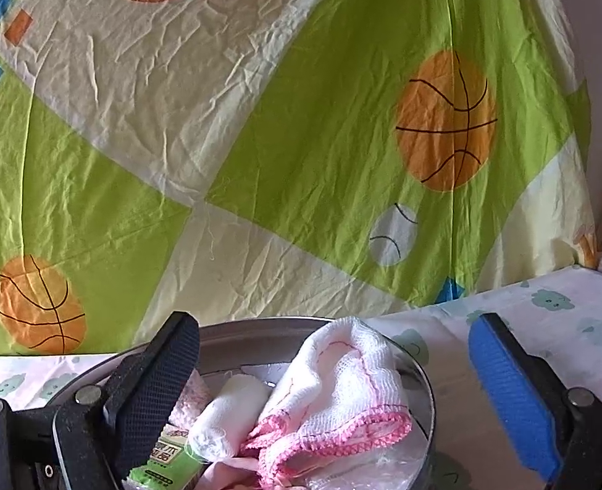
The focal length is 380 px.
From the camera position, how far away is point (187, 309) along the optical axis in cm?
43.8

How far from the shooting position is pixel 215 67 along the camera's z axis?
358mm

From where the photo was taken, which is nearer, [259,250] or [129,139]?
[129,139]

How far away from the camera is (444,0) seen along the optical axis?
1.191 ft

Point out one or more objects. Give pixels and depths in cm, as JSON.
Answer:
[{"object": "towel", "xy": [347, 393], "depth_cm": 20.4}]

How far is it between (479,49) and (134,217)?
0.448 metres

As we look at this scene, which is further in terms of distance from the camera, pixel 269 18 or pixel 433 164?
pixel 433 164

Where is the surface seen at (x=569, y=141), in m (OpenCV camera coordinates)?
(0.328, -0.121, 0.367)

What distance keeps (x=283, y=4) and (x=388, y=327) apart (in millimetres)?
374

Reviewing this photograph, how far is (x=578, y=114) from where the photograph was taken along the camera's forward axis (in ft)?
1.234

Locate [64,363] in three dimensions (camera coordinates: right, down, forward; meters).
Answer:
(-0.316, 0.162, 0.417)

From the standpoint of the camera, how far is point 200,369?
0.343 meters

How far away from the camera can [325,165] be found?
16.22 inches

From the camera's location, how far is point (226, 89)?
363 millimetres

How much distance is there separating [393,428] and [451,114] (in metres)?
0.349

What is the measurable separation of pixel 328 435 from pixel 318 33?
367 mm

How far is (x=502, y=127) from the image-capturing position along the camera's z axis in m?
0.398

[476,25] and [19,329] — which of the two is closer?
[476,25]
